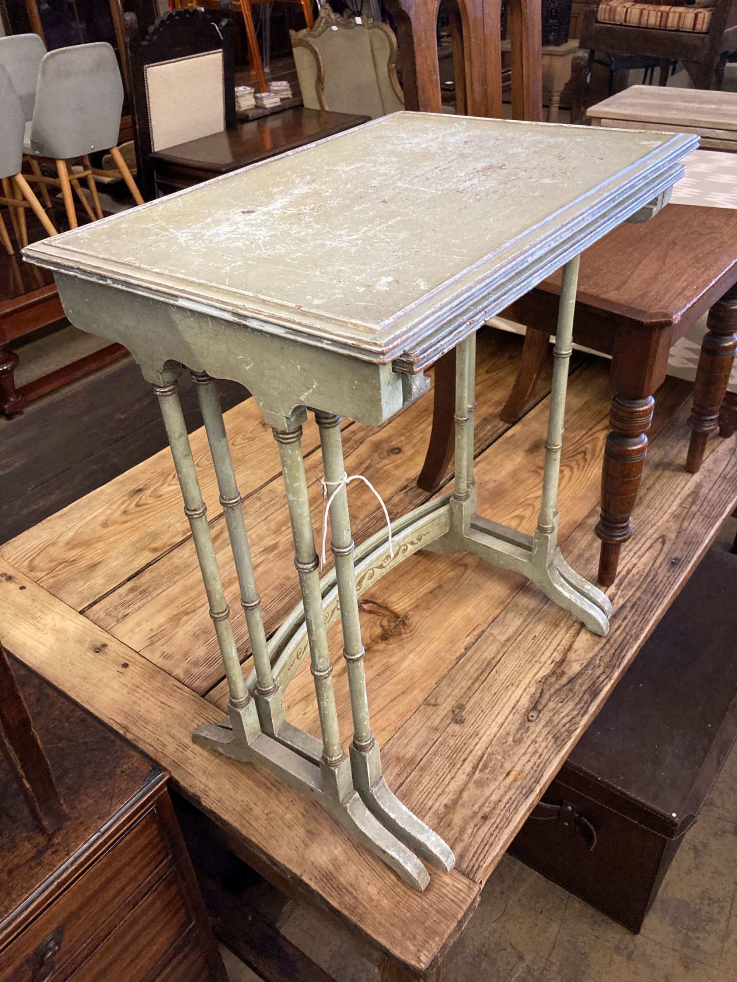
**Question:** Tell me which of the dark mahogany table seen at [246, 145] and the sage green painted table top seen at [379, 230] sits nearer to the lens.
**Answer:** the sage green painted table top

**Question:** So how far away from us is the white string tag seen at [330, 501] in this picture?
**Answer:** roughly 1124 mm

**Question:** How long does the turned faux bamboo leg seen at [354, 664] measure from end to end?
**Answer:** roughly 492 mm

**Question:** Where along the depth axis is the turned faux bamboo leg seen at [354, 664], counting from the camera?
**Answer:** roughly 1247 mm

